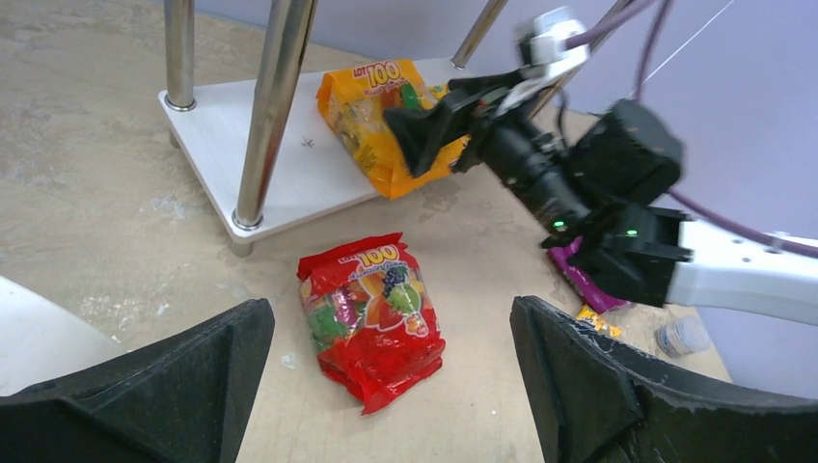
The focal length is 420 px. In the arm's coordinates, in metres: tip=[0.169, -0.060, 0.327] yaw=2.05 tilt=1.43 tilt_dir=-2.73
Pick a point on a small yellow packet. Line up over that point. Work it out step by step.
Small yellow packet: at (379, 86)
Going straight down, the gripper lands at: (266, 430)
Gap right in the image ≈ 0.045 m
Gap up in the image ≈ 0.378 m
Image right, in the arm's axes = (cos(yaw), sin(yaw)) = (cos(2.05), sin(2.05)) = (-0.461, 0.887)
Image up, in the arm's axes = (-sin(yaw), cos(yaw)) = (-0.887, -0.461)
Move = gap right * image right + gap up * image up = 0.045 * (-0.461, 0.887) + 0.378 * (-0.887, -0.461) = (-0.356, -0.134) m
New position = tip + move = (0.169, -0.060) + (-0.356, -0.134) = (-0.187, -0.194) m
Length of the move = sqrt((-0.356)^2 + (-0.134)^2) = 0.380 m
Already lined up (within 0.02 m)? 0.380 >= 0.02, so no
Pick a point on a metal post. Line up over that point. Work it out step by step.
Metal post: at (287, 24)
Going straight down, the gripper lands at: (266, 430)
Gap right in the image ≈ -0.062 m (measured parallel to the ground, though from here the point appears right of the landing spot)
Gap up in the image ≈ 0.171 m
Image right, in the arm's axes = (cos(yaw), sin(yaw)) = (cos(2.05), sin(2.05)) = (-0.461, 0.887)
Image up, in the arm's axes = (-sin(yaw), cos(yaw)) = (-0.887, -0.461)
Move = gap right * image right + gap up * image up = -0.062 * (-0.461, 0.887) + 0.171 * (-0.887, -0.461) = (-0.123, -0.134) m
New position = tip + move = (0.169, -0.060) + (-0.123, -0.134) = (0.046, -0.194) m
Length of the move = sqrt((-0.123)^2 + (-0.134)^2) = 0.182 m
Already lined up (within 0.02 m)? 0.182 >= 0.02, so no
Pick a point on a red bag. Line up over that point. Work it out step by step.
Red bag: at (379, 342)
Going straight down, the gripper lands at: (266, 430)
Gap right in the image ≈ 0.093 m
Gap up in the image ≈ 0.085 m
Image right, in the arm's axes = (cos(yaw), sin(yaw)) = (cos(2.05), sin(2.05)) = (-0.461, 0.887)
Image up, in the arm's axes = (-sin(yaw), cos(yaw)) = (-0.887, -0.461)
Move = gap right * image right + gap up * image up = 0.093 * (-0.461, 0.887) + 0.085 * (-0.887, -0.461) = (-0.118, 0.043) m
New position = tip + move = (0.169, -0.060) + (-0.118, 0.043) = (0.051, -0.017) m
Length of the move = sqrt((-0.118)^2 + 0.043^2) = 0.126 m
Already lined up (within 0.02 m)? 0.126 >= 0.02, so no
